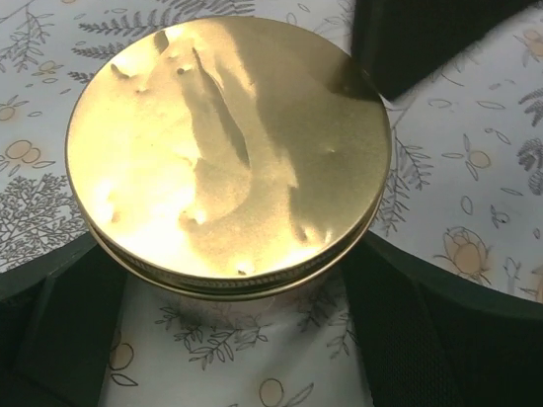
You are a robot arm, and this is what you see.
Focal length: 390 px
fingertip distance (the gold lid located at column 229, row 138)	6.2 cm
